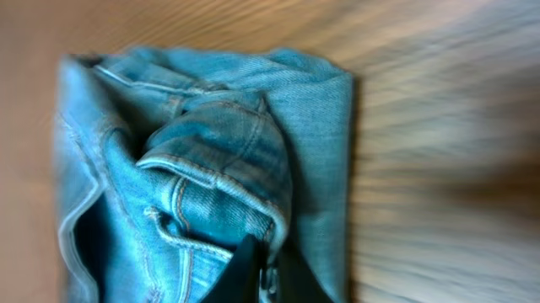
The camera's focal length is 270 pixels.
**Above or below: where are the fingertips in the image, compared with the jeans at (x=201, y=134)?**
below

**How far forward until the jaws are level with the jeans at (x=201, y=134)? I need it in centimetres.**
around 4.8 cm

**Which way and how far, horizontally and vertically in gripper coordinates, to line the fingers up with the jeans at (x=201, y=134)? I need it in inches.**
left 1.2 in and up 1.0 in

